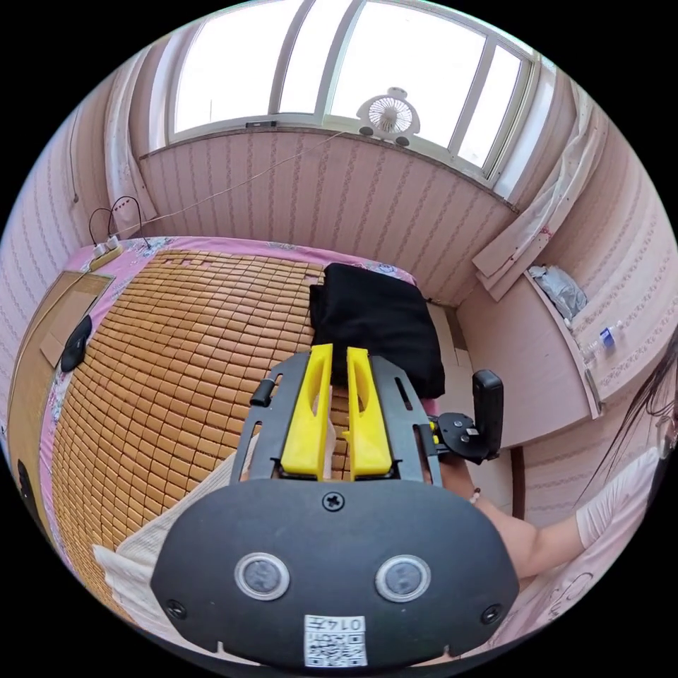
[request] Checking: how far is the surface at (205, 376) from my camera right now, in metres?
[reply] 0.316
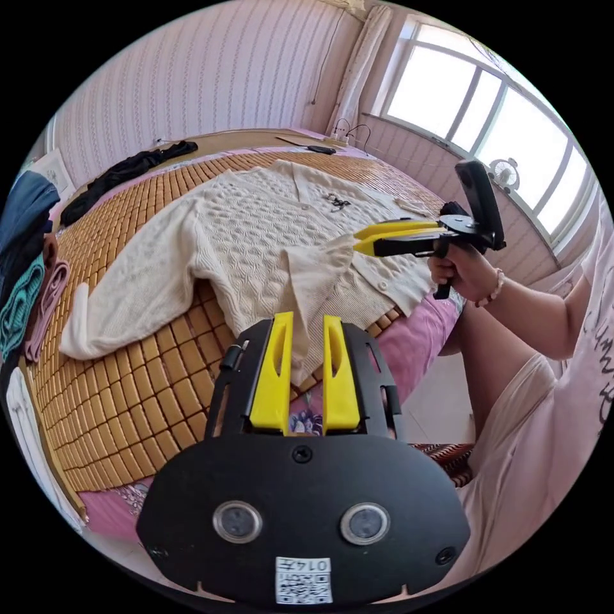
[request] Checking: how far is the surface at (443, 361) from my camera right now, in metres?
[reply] 0.950
